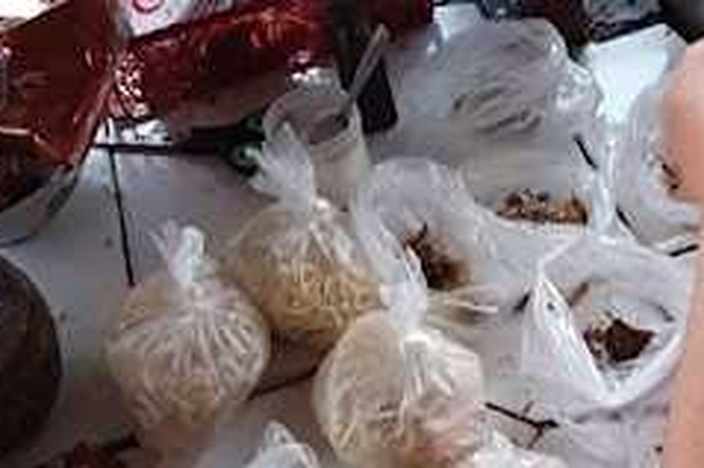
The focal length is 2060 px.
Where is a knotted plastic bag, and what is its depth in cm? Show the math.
Position in the image: (187, 348)
Endpoints: (172, 466), (198, 228)
Span in pixels = sqrt((198 - 172)**2 + (466 - 228)**2) = 239 px
Physical span ~ 13.4 cm
Distance from the camera = focal length * physical span / span in pixels = 2060 * 13.4 / 239 = 115.5 cm
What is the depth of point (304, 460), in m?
1.11
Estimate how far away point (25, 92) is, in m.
1.24
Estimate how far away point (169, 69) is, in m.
1.32
